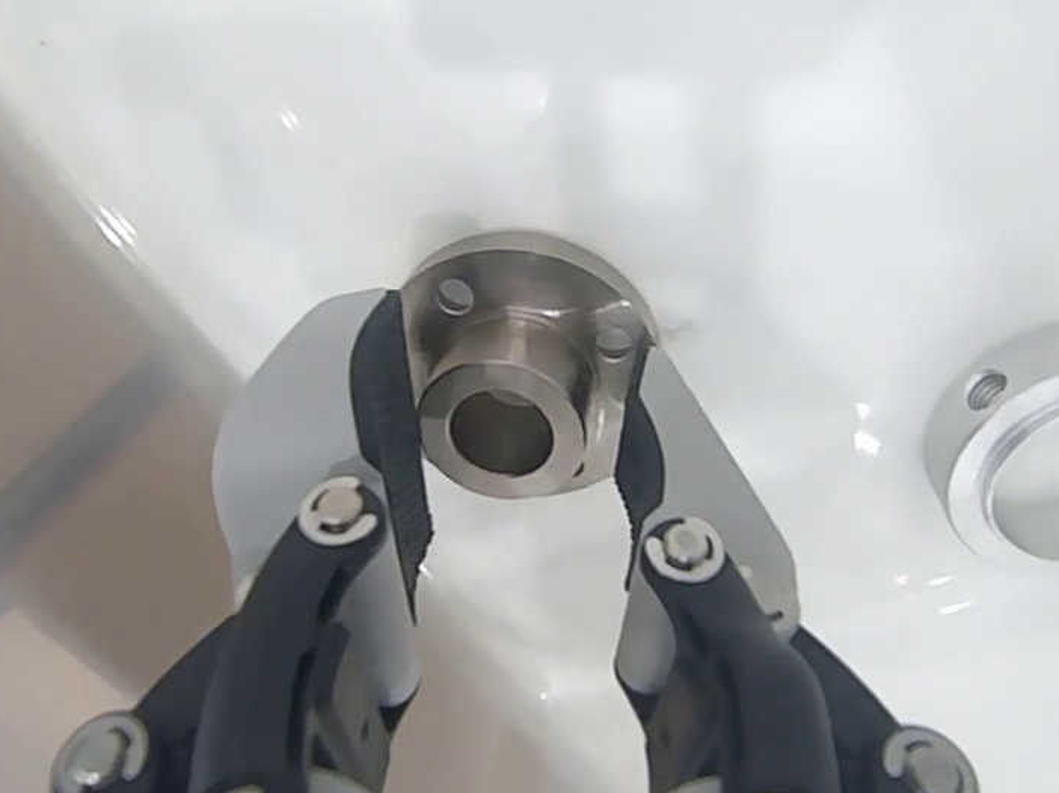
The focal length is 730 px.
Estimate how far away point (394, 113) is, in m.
0.12
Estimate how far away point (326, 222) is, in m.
0.14
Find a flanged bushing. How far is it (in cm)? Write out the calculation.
Position in the image: (536, 279)
Edges: (515, 231), (552, 494)
Size in pixels = sqrt((552 - 515)^2 + (494 - 231)^2) = 266 px
True size: about 4.9 cm
Distance from the camera = focal length * true size / size in pixels = 730 * 4.9 / 266 = 13.4 cm
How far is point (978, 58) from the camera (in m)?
0.10
